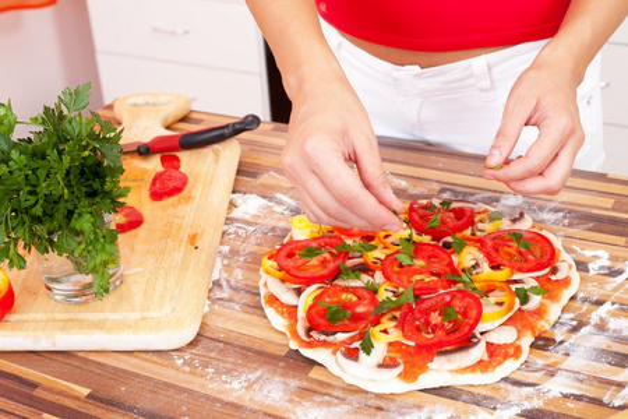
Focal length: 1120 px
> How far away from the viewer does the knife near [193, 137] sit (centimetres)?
122.0
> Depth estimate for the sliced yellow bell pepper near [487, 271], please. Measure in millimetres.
996
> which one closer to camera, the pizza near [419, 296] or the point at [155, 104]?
pizza near [419, 296]
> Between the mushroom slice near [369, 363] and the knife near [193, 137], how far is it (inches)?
15.7
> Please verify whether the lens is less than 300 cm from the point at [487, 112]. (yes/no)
Yes
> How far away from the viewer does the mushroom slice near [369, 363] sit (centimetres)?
92.6
